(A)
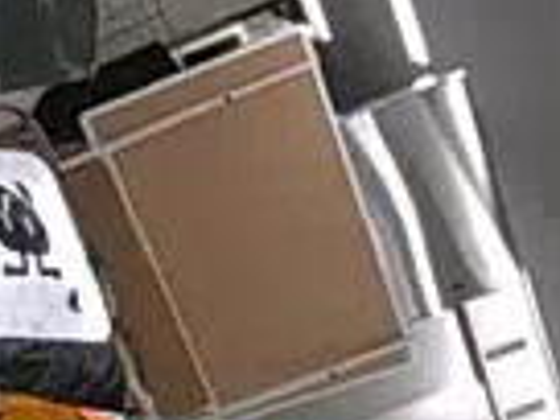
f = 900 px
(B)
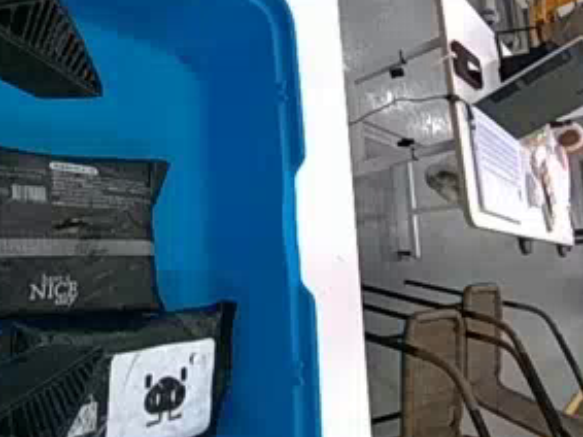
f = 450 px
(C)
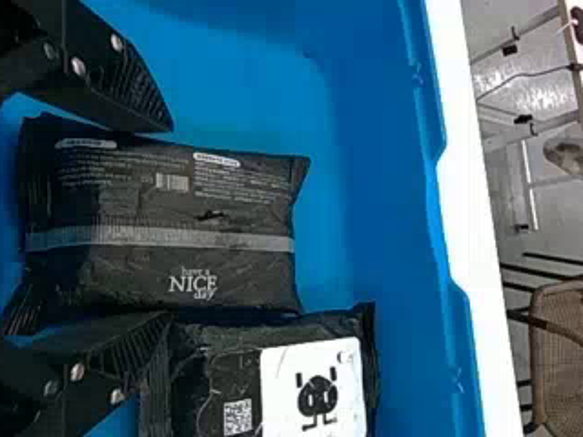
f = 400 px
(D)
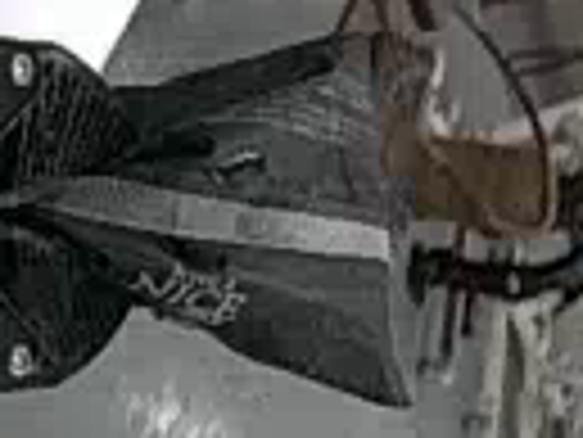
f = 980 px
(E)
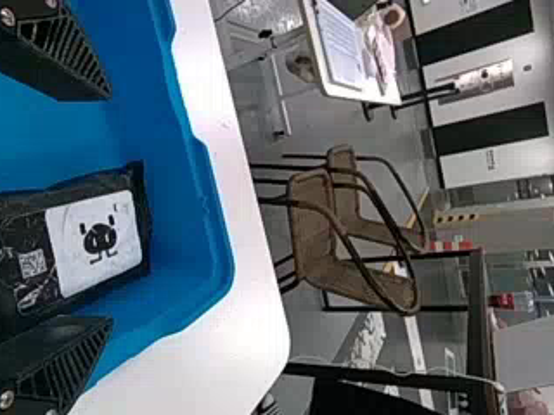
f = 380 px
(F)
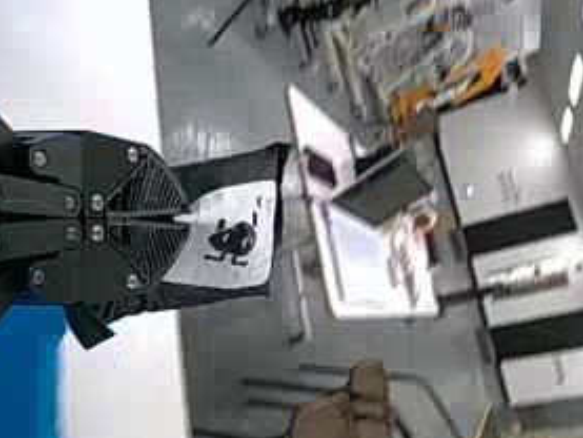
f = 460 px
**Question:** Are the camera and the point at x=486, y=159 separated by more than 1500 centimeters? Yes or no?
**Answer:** no

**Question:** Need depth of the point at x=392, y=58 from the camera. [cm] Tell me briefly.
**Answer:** 506 centimeters from the camera.

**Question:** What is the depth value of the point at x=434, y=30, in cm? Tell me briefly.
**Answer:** 400 centimeters or so.

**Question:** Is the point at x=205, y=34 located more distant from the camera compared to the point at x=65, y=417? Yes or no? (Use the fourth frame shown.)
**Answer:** yes

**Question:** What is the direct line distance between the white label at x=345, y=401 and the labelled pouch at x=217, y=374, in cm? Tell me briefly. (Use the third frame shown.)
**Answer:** I'd say 8 centimeters.

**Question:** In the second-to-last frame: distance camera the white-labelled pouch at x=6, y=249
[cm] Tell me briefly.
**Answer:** Its depth is about 18 centimeters.

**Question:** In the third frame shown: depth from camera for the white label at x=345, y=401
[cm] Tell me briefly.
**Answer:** Close to 21 centimeters.

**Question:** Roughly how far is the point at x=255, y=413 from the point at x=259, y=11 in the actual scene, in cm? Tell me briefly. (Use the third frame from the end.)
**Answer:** ~108 centimeters

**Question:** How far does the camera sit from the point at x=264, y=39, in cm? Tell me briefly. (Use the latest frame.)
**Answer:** 302 centimeters or so.

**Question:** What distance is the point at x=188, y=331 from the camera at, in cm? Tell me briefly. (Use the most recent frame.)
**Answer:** It's 165 centimeters away.

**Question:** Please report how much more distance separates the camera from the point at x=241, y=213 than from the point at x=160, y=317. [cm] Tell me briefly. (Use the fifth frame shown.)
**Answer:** About 23 centimeters further away.

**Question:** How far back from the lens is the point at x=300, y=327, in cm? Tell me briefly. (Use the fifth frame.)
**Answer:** The camera is 224 centimeters from the point at x=300, y=327.

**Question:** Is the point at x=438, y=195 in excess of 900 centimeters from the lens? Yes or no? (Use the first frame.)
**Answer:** no

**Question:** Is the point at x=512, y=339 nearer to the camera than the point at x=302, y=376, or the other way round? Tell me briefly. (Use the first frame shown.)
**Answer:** The point at x=302, y=376 is nearer.

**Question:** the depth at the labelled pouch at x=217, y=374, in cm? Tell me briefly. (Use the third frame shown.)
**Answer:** Roughly 17 centimeters from the viewpoint.

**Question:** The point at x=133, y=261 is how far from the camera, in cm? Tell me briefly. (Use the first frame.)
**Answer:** It's 348 centimeters away.

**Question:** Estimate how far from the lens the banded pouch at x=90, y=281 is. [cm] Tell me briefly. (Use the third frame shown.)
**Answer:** Maybe 16 centimeters.

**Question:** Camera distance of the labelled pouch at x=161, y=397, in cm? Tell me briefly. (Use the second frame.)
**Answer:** 23 centimeters or so.

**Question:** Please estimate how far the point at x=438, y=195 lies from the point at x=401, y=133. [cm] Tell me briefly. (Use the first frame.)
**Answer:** My estimate is 31 centimeters.

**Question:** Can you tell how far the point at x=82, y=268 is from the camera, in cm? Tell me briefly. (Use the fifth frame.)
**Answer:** About 22 centimeters.

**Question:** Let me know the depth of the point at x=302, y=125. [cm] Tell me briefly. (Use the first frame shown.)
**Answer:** It's roughly 352 centimeters from the lens.

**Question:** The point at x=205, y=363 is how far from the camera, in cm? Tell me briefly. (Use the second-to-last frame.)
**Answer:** Somewhere near 37 centimeters.

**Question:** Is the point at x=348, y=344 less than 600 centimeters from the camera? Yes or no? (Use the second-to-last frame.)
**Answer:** yes

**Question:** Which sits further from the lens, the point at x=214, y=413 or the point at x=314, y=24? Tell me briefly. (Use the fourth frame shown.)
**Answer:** The point at x=314, y=24 is farther.

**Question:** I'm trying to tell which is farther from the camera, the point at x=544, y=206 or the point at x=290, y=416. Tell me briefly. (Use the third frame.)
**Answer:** The point at x=544, y=206.

